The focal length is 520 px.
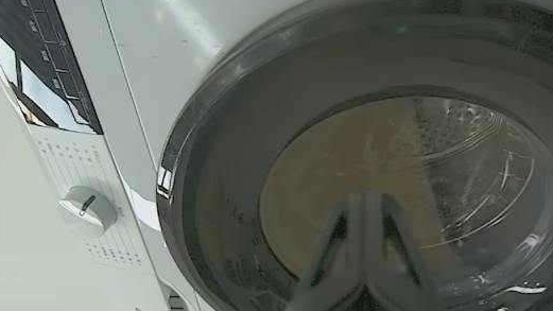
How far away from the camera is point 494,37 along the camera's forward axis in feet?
1.148

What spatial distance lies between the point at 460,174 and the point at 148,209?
1.068 ft

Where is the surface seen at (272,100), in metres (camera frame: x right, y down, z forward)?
(-0.003, -0.043, 0.415)

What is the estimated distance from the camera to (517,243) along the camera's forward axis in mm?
551

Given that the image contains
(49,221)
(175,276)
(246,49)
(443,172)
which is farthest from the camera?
(49,221)

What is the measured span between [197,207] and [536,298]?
0.374 meters

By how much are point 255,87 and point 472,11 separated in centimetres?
16.5

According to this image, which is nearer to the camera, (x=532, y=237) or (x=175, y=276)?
(x=532, y=237)

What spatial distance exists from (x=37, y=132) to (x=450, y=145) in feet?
1.318

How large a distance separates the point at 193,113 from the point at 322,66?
108mm

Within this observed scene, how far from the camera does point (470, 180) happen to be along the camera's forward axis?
532mm

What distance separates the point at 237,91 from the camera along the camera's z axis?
40.4 cm

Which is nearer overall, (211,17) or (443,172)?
(211,17)

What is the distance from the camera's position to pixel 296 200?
53.8 centimetres

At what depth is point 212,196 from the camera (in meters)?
0.494

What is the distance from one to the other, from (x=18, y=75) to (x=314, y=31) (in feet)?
0.954

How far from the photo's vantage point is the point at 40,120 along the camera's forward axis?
1.753 feet

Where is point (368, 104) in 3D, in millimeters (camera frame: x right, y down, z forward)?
(82, -47, 469)

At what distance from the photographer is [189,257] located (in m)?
0.534

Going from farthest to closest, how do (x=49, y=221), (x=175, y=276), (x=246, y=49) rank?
(x=49, y=221), (x=175, y=276), (x=246, y=49)

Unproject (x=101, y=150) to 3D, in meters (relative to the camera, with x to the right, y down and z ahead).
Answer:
(-0.164, -0.005, 0.529)

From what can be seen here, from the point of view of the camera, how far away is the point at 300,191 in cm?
53.3
